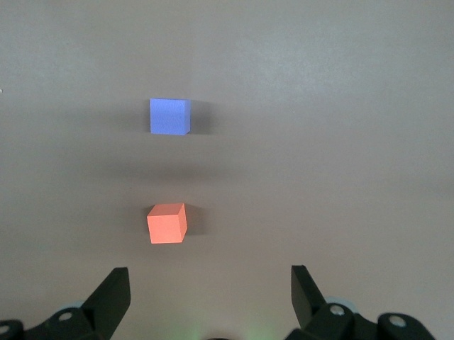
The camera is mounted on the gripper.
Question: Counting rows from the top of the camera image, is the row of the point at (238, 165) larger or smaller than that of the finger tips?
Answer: The row number is smaller for the point at (238, 165).

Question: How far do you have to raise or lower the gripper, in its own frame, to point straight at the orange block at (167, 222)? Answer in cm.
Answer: The TCP, moving up or down in gripper coordinates to center on the orange block at (167, 222), needs to go 8.2 cm down.

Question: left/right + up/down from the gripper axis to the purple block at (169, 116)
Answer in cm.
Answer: You'd move 8.7 cm to the left and 11.7 cm up.

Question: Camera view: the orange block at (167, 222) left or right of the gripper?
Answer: Looks like left.

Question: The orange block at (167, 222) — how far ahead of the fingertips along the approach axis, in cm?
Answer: 35.9 cm along the approach axis.

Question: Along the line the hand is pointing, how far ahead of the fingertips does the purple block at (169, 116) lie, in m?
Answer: The purple block at (169, 116) is 0.322 m ahead.

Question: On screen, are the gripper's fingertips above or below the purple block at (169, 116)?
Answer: In the picture, the gripper's fingertips are below the purple block at (169, 116).

